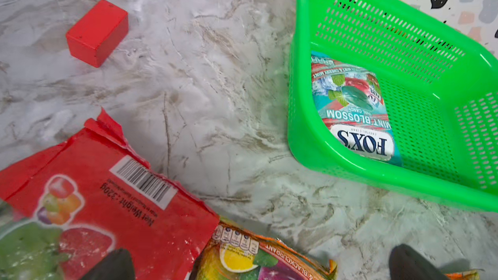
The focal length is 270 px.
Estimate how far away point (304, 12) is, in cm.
27.6
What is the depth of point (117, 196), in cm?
17.7
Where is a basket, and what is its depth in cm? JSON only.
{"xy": [479, 161], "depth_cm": 38.8}
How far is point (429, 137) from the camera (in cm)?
40.9
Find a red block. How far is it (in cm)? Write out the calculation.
Position in the image: (95, 35)
Opposite edges: (76, 57), (118, 7)
Size in the image = sqrt((118 - 76)^2 + (57 - 7)^2) = 65 px
Physical size ≈ 6.1 cm
Depth = focal length * physical size / size in the image = 270 * 6.1 / 65 = 25.3 cm
